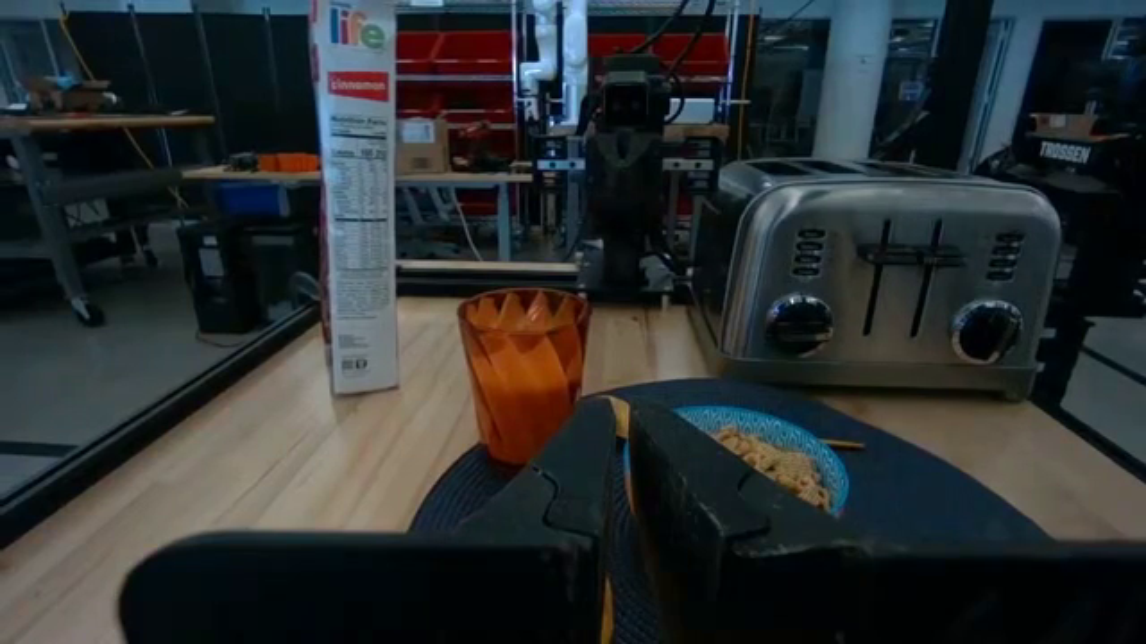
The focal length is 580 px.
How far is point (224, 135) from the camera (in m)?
4.41
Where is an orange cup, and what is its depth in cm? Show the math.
Location: (507, 340)
Edge pixels: (470, 376), (581, 376)
Span in the image = 581 - 470 = 111 px
Actual span ≈ 7.5 cm
Distance from the camera = focal length × actual span / span in the image = 580 × 7.5 / 111 = 39.2 cm
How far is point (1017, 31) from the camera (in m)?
4.79
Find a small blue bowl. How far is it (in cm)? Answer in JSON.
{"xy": [781, 437], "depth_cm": 35.8}
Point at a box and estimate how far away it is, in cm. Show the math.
Location: (348, 68)
Edge pixels: (323, 196), (392, 196)
Span in the image = 392 - 323 = 69 px
Actual span ≈ 5.2 cm
Distance from the camera = focal length × actual span / span in the image = 580 × 5.2 / 69 = 43.7 cm
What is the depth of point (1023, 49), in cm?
482.1
